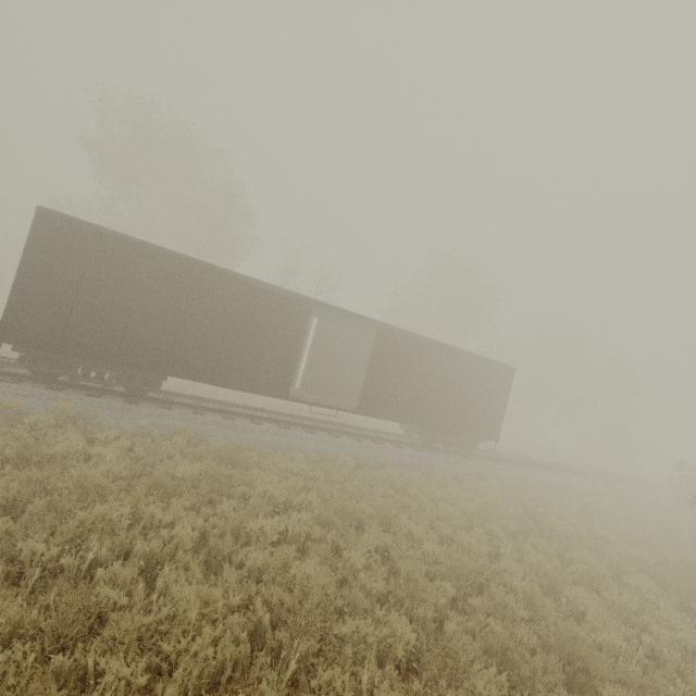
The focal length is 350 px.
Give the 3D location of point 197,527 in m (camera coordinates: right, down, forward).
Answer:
(-2.52, 3.01, 5.82)

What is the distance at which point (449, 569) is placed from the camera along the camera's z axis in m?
6.73

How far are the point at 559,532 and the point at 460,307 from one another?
78.9ft

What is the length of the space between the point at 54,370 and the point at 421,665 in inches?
446

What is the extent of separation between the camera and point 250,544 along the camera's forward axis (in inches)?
232

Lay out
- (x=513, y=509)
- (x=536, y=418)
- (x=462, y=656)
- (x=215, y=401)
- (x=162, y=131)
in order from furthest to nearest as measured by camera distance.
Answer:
(x=536, y=418) > (x=162, y=131) > (x=215, y=401) > (x=513, y=509) > (x=462, y=656)

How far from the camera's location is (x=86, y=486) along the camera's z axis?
19.3 feet

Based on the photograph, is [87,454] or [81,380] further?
[81,380]

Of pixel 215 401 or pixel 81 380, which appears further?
pixel 215 401

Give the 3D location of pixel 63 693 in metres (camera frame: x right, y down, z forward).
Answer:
(-2.26, 2.74, 2.77)

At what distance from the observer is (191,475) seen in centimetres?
738

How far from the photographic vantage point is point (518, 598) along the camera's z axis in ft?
19.7

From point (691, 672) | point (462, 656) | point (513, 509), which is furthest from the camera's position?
point (513, 509)

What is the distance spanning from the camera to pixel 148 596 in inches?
177

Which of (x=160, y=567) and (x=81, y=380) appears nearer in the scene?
(x=160, y=567)

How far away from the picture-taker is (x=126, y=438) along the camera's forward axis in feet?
28.8

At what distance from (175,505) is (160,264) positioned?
711 cm

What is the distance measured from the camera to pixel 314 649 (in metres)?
4.03

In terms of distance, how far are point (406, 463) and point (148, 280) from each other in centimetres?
1082

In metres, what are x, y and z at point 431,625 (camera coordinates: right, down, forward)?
(1.19, 3.99, 4.99)
